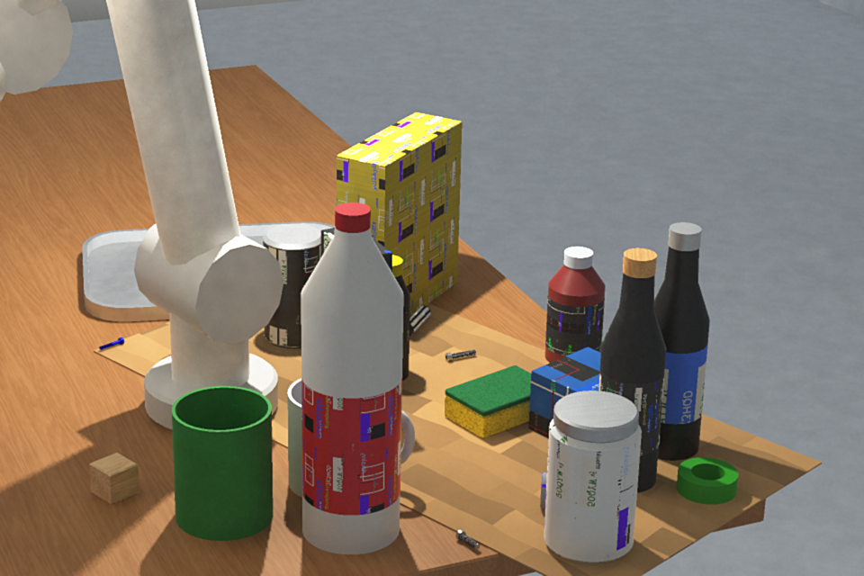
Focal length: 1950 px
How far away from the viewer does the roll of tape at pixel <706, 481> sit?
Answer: Approximately 1.82 m.
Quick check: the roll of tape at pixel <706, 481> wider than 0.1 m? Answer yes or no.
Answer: No.
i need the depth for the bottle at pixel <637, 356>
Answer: Approximately 1.78 m.
